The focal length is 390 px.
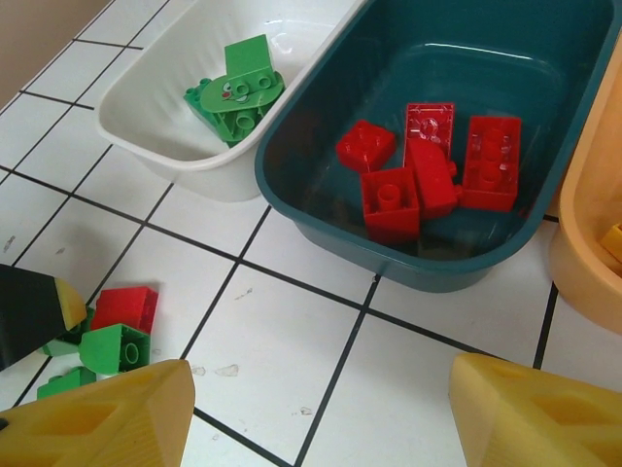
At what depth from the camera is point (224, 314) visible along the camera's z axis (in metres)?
0.265

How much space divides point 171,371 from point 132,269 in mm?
246

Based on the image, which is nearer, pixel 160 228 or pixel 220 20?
pixel 160 228

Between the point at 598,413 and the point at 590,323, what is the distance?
182 millimetres

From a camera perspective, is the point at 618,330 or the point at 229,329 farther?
the point at 229,329

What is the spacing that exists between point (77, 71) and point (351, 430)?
0.509 metres

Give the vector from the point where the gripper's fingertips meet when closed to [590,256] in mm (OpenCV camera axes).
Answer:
(120, -26, 73)

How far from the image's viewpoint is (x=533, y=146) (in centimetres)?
27.0

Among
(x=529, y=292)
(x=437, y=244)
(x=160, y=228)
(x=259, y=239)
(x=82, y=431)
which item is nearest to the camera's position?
(x=82, y=431)

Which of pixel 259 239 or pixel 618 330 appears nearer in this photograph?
pixel 618 330

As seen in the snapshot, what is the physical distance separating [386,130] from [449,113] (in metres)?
0.045

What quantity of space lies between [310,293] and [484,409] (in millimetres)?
186

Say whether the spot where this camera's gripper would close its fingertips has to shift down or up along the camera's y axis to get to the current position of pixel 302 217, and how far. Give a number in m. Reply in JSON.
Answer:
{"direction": "up", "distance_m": 0.045}

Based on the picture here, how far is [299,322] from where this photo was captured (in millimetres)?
250

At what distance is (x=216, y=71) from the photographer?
388 millimetres

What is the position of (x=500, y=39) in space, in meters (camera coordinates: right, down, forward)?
(0.152, -0.159, 0.306)

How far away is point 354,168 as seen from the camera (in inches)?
11.50

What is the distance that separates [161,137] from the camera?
0.357 m

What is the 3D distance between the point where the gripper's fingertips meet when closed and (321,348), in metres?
0.150

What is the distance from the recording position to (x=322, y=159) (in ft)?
0.976

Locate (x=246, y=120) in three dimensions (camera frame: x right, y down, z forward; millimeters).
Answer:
(-47, -85, 279)

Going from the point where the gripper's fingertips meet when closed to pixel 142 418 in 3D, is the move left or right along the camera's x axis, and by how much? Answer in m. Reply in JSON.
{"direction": "left", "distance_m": 0.032}

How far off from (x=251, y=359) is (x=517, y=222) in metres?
0.179

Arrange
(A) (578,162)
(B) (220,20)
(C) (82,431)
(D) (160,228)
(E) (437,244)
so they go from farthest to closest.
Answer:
(B) (220,20)
(D) (160,228)
(E) (437,244)
(A) (578,162)
(C) (82,431)

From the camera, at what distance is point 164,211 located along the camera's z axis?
1.063 ft

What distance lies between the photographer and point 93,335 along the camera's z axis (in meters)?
0.244

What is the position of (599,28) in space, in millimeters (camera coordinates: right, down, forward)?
(185, -134, 244)
